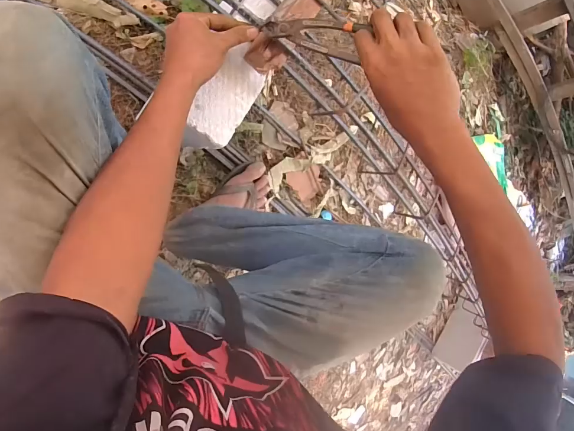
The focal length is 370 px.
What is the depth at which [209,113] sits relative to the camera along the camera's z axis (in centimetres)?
47.7

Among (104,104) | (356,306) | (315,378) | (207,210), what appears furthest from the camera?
(315,378)

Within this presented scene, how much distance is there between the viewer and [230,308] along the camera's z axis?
421mm

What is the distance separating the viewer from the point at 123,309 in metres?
0.25

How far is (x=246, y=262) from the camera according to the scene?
0.60m

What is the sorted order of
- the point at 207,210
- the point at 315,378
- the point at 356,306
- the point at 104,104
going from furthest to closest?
the point at 315,378 > the point at 207,210 > the point at 356,306 > the point at 104,104

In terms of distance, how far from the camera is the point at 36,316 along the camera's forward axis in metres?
0.17

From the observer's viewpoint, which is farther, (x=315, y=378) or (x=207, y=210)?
(x=315, y=378)

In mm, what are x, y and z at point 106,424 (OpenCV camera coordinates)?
(-92, 115, 156)

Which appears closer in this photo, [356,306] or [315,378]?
[356,306]

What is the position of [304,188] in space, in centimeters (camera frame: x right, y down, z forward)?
(4.2, -6.2, 85.4)

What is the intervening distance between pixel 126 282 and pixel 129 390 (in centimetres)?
8.7

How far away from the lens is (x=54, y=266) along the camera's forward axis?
0.758 ft

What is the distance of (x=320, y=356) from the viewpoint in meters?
0.46

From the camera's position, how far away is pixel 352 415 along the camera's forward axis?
3.842 ft

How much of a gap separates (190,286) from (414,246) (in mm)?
302

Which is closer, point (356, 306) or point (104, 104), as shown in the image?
point (104, 104)

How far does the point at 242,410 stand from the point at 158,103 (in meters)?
0.29

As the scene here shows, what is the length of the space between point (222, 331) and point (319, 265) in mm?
165

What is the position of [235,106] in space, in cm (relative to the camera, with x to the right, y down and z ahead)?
(-6.8, -15.6, 50.1)

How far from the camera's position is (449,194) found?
330 millimetres

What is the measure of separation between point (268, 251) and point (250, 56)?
0.972ft

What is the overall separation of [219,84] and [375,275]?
32.7cm
